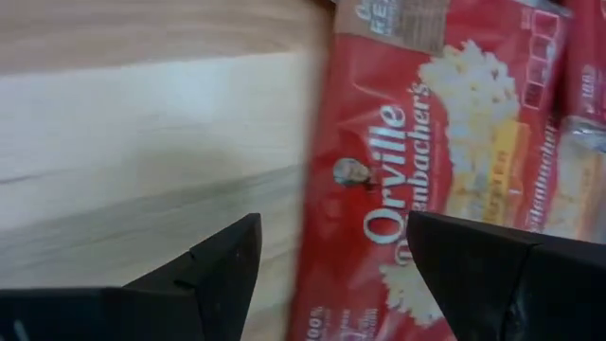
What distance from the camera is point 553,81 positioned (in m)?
0.166

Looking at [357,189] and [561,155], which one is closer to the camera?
[357,189]

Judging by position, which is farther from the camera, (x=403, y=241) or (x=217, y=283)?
(x=403, y=241)

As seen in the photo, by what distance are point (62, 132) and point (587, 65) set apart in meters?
0.245

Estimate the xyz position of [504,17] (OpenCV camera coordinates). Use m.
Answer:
(0.097, -0.076, 0.148)

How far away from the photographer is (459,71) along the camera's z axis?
0.140 m

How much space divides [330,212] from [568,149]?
0.506ft

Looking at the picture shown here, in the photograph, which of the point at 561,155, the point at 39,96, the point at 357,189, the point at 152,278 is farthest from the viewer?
the point at 561,155

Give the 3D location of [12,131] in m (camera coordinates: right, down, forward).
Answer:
(-0.085, -0.012, 0.088)

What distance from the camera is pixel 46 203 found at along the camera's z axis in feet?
0.303

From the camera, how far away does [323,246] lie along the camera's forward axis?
4.99 inches

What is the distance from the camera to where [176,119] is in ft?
0.349

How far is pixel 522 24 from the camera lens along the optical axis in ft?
0.502

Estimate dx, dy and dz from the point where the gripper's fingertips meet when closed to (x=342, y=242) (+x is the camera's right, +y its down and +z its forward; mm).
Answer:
(5, 10, 17)

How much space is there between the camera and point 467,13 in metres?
0.140

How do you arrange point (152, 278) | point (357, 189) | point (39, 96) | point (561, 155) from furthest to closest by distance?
point (561, 155) → point (357, 189) → point (39, 96) → point (152, 278)

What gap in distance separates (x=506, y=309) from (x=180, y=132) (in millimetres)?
105

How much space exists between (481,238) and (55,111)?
0.413 ft

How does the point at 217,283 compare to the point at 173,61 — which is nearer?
the point at 217,283

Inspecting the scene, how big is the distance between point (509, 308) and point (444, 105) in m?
0.098

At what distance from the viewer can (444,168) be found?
0.139 meters

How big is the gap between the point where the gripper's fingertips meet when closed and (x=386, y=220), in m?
0.032

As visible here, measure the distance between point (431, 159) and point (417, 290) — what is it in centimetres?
6.0

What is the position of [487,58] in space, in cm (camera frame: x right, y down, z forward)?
(8.7, -5.5, 14.6)

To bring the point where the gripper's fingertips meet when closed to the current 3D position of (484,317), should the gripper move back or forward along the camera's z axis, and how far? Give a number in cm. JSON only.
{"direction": "back", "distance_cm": 4.2}

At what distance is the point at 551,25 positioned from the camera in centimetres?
16.1

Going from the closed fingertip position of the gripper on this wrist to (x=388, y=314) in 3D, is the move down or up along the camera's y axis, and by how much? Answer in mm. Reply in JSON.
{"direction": "down", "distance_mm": 44}
